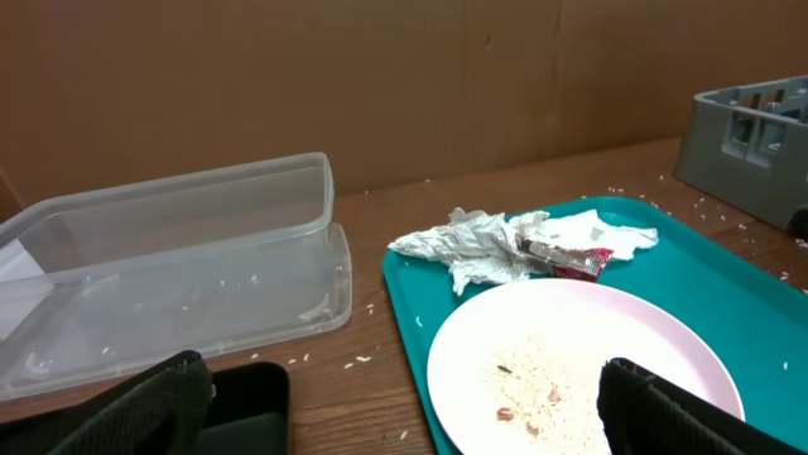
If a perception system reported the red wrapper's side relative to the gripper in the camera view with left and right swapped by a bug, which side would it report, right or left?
left
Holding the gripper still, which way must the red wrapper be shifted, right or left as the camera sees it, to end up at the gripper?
left
